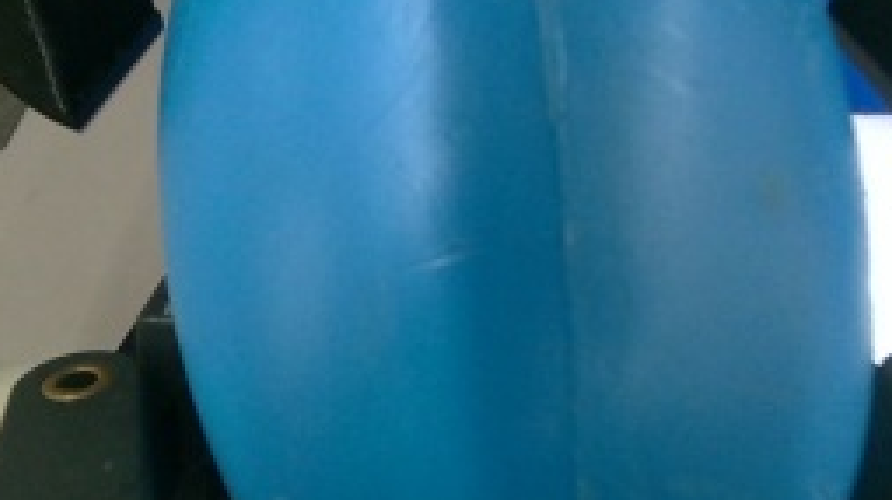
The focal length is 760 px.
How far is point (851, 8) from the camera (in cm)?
9.1
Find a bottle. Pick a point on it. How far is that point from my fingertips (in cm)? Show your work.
Where the fingertips would meet: pixel (453, 260), depth ≈ 11.2 cm
Bottle: pixel (512, 169), depth ≈ 5.2 cm
Forward = object depth - fingertip depth = 5.2 - 11.2 = -6.0 cm
Right of the fingertips ≈ -0.1 cm
Down from the fingertips ≈ -1.1 cm
Total distance = √(forward² + right² + down²) = √((-6.0)² + (-0.1)² + (-1.1)²) = 6.1 cm
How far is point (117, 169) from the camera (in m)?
1.272
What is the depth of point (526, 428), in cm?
5.3
